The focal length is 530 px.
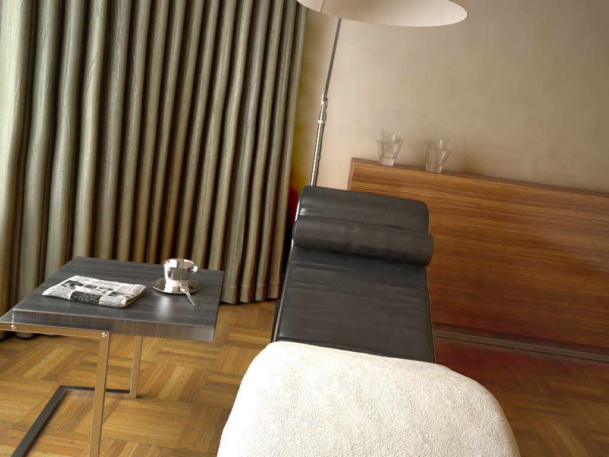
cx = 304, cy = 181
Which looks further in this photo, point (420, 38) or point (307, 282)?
point (420, 38)

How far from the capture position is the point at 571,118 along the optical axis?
3.17m

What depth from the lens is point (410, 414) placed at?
1.15m

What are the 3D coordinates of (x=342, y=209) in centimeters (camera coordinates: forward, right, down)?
(226, 16, 12)

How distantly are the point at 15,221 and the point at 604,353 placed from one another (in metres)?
3.06

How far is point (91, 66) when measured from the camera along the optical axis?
7.27 ft

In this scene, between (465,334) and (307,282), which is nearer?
(307,282)

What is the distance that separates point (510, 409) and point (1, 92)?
2.46 metres

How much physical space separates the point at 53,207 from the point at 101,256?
314mm

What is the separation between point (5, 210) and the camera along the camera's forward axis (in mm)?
2118

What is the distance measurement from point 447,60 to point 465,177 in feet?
2.48

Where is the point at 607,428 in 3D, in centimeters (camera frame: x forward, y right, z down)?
(218, 126, 103)

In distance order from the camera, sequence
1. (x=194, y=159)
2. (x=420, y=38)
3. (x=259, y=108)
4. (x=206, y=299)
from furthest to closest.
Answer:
(x=420, y=38)
(x=259, y=108)
(x=194, y=159)
(x=206, y=299)

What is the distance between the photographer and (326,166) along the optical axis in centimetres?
328

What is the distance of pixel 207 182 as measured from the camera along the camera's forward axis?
2.78 m

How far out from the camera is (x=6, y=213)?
2.12 m

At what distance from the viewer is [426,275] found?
7.03 ft

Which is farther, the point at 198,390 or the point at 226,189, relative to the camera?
the point at 226,189

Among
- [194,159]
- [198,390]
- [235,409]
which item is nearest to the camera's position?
[235,409]

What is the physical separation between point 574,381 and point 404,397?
184 centimetres

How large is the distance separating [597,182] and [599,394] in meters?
1.29

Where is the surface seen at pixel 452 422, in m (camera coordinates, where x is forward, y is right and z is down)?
(1.14, 0.32, 0.52)

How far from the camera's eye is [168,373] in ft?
7.02
